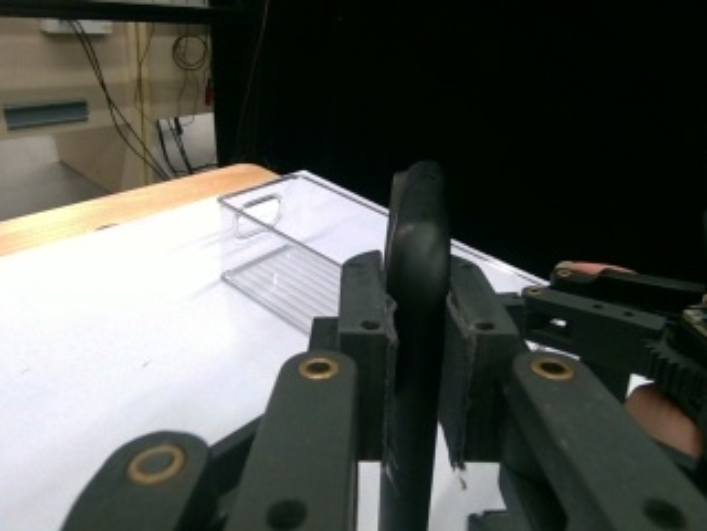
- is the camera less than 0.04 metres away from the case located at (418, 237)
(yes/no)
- no
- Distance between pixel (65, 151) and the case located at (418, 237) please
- approx. 2.20 metres
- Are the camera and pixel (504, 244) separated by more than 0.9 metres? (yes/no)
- yes
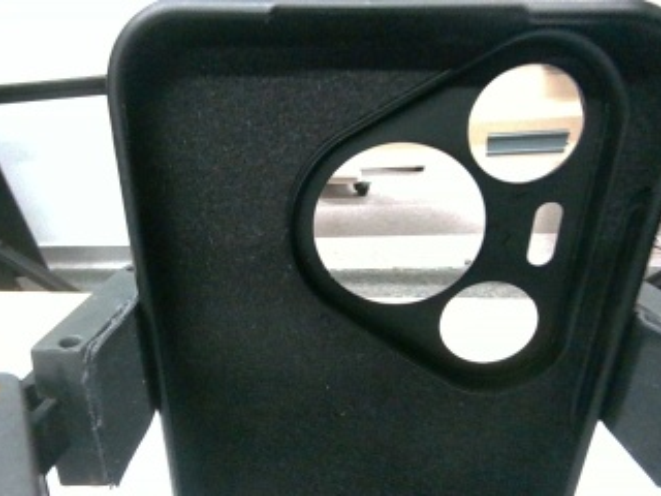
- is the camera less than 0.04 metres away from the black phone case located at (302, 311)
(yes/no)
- no
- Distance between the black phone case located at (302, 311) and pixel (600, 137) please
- approx. 0.05 metres
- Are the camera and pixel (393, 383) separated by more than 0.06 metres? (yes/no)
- yes
